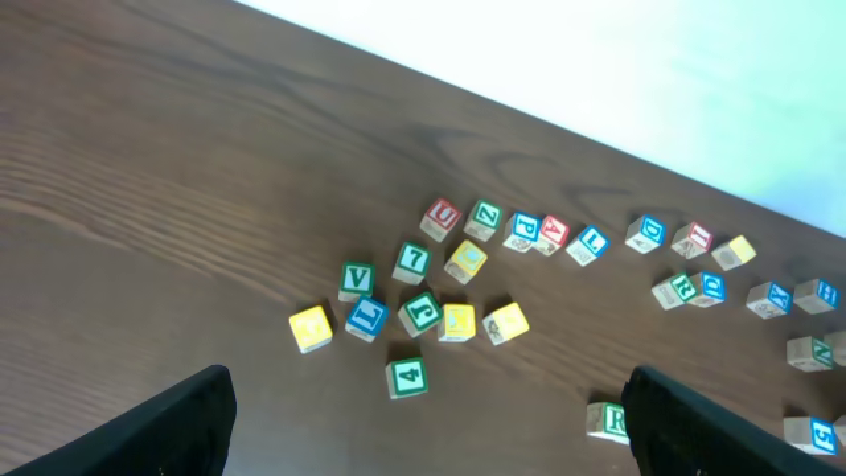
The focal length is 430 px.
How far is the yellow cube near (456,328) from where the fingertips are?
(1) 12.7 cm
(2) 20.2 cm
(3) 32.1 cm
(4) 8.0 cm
3
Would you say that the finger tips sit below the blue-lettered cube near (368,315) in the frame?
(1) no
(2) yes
2
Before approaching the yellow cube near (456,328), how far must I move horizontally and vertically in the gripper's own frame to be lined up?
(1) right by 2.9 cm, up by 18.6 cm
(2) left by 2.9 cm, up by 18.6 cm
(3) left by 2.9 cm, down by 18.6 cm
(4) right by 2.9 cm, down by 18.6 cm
4
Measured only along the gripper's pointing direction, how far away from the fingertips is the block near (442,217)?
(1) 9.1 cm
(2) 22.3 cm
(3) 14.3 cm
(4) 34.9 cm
4
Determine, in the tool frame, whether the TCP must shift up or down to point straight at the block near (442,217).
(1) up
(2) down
2
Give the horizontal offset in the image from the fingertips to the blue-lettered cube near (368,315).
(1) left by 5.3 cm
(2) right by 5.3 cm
1
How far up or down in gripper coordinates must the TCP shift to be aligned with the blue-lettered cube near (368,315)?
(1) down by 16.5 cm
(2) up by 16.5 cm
1
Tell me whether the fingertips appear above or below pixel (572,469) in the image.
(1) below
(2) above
2
